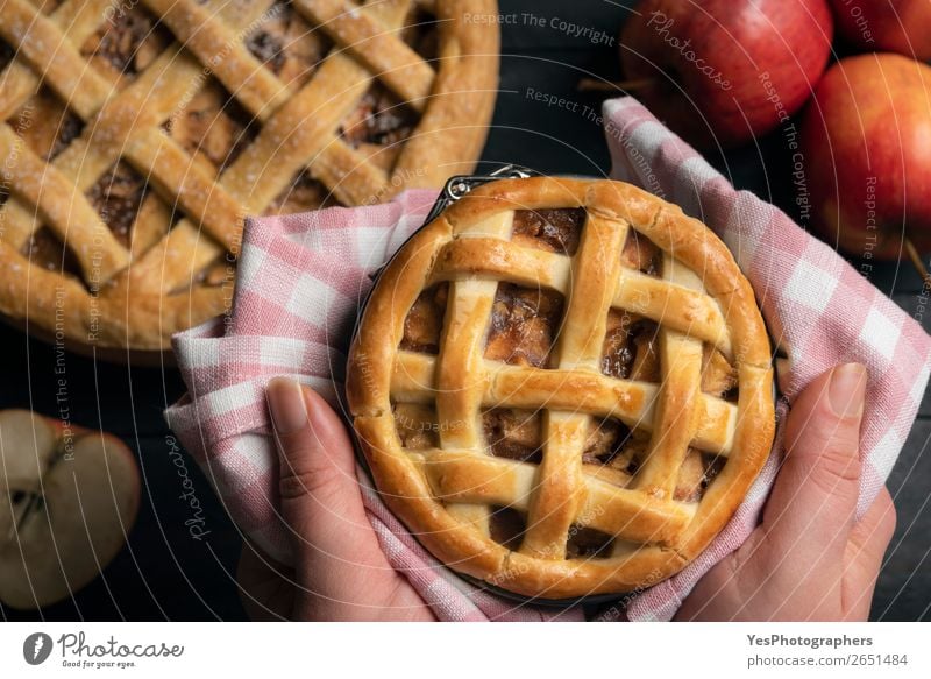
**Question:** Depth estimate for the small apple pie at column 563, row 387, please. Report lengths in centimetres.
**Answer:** 37.5 centimetres.

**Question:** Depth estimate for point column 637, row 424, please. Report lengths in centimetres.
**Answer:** 38.0 centimetres.

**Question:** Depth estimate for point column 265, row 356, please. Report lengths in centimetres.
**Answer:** 40.4 centimetres.

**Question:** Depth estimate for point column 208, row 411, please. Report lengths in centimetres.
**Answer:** 39.7 centimetres.

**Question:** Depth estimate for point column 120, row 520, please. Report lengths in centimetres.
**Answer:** 50.5 centimetres.

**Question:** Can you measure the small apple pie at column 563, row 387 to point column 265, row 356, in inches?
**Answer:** 3.7 inches.

